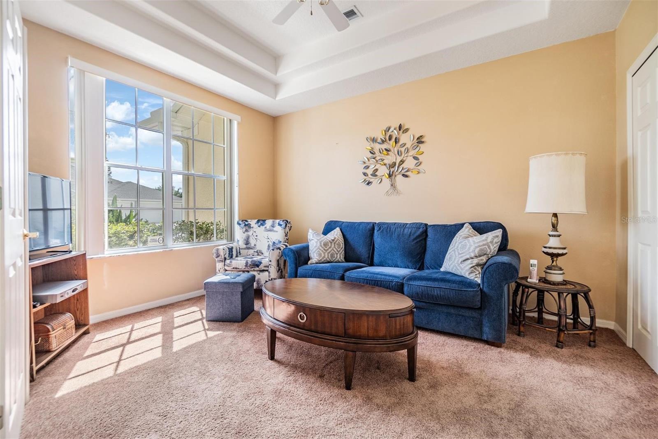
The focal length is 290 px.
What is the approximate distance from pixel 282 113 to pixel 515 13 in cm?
328

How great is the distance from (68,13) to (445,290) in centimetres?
384

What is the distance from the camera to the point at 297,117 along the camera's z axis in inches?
185

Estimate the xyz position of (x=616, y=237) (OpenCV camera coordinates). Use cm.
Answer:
(257, 16, 263)

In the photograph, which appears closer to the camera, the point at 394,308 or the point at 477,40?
the point at 394,308

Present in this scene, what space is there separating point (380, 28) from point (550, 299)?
325 centimetres

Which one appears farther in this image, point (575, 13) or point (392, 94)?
point (392, 94)

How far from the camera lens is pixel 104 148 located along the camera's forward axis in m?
2.97

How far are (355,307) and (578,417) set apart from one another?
125 cm

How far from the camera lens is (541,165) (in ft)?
7.89

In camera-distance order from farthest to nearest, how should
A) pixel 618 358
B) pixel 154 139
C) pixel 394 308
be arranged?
pixel 154 139 → pixel 618 358 → pixel 394 308

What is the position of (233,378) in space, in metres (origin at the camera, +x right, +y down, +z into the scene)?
(-0.60, 1.01, 1.86)

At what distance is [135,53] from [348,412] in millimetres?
3725

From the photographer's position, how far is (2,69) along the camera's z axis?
1.12m

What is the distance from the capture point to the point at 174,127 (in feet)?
12.0

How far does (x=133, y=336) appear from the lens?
2.53m

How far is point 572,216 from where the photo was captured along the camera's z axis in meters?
2.80

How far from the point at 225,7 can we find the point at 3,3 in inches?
86.4

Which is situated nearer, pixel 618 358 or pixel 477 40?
pixel 618 358

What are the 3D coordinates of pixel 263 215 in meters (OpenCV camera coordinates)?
(-1.07, -0.06, 4.81)

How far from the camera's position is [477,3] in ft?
8.57

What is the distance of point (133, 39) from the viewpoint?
2758 mm

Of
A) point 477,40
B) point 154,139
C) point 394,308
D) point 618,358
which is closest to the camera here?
point 394,308
